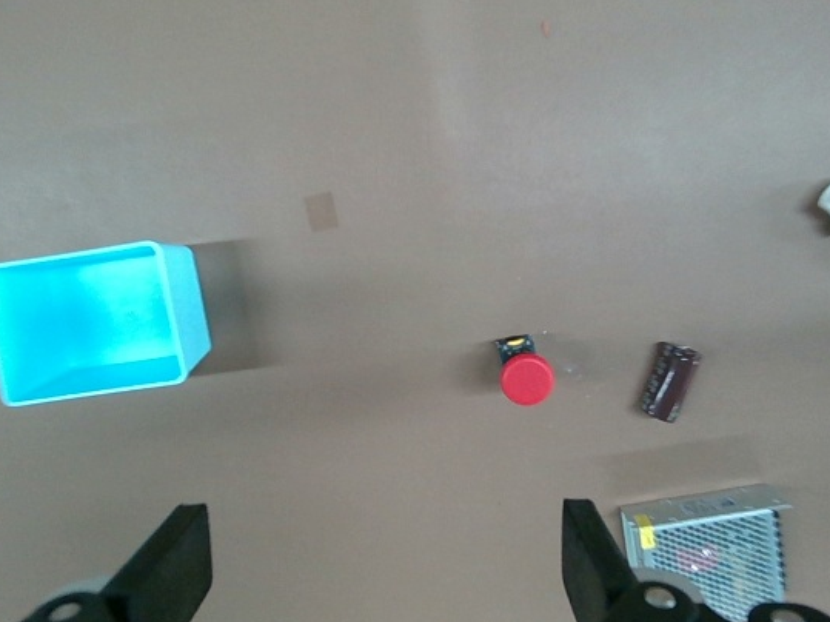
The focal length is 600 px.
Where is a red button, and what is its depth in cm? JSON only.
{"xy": [525, 374], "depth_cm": 43.2}
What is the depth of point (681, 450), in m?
0.515
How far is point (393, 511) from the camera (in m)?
0.530
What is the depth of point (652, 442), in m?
0.514
